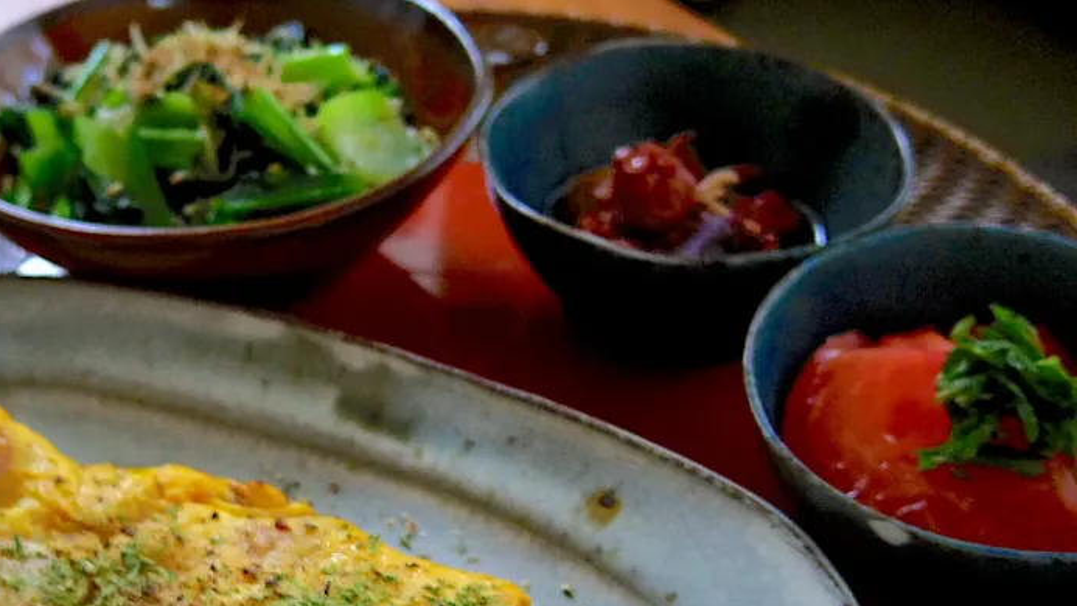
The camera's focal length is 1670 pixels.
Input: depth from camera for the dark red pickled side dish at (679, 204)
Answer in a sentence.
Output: The dark red pickled side dish at (679, 204) is at a depth of 37.4 cm.
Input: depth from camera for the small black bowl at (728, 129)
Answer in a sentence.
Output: The small black bowl at (728, 129) is at a depth of 41.4 cm.
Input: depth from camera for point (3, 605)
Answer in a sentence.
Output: Point (3, 605) is at a depth of 32.2 cm.
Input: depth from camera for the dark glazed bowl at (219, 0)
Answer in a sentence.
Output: The dark glazed bowl at (219, 0) is at a depth of 45.3 cm.
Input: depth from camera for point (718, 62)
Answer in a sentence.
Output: Point (718, 62) is at a depth of 40.9 cm.
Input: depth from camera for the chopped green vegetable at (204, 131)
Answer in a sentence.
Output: The chopped green vegetable at (204, 131) is at a depth of 42.4 cm.
